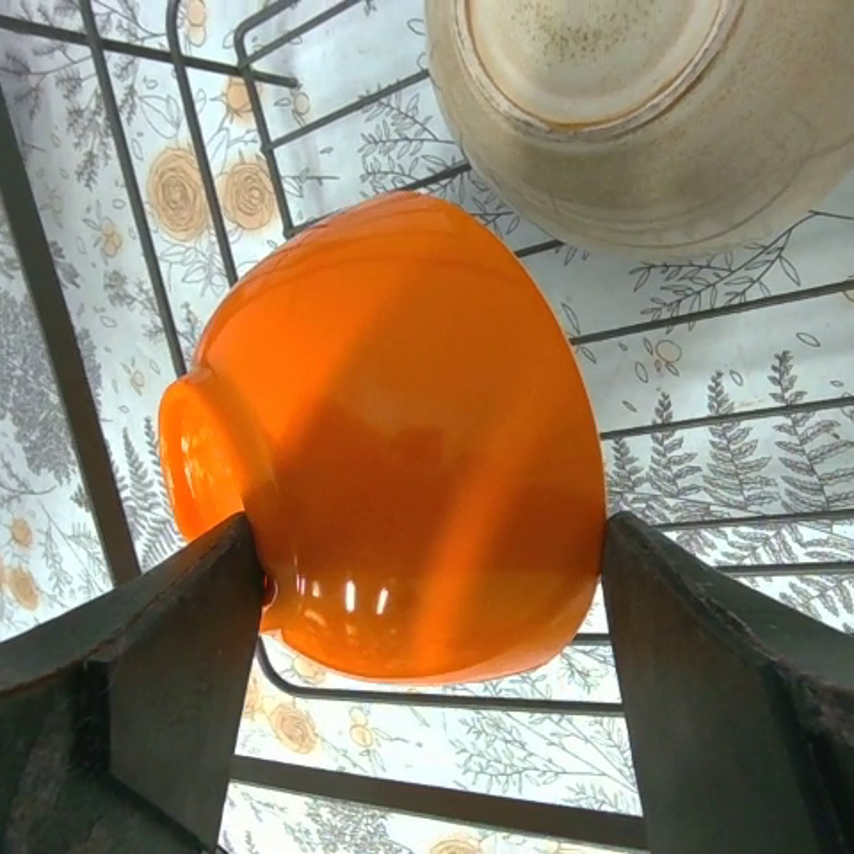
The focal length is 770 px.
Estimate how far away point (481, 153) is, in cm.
17.5
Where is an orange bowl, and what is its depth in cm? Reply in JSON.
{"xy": [376, 417], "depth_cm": 13.5}
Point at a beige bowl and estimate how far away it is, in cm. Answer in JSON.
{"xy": [664, 123], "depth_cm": 14.9}
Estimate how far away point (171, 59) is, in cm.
29.3
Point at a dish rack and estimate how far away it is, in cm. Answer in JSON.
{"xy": [118, 538], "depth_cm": 22.6}
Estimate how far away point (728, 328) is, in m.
0.232
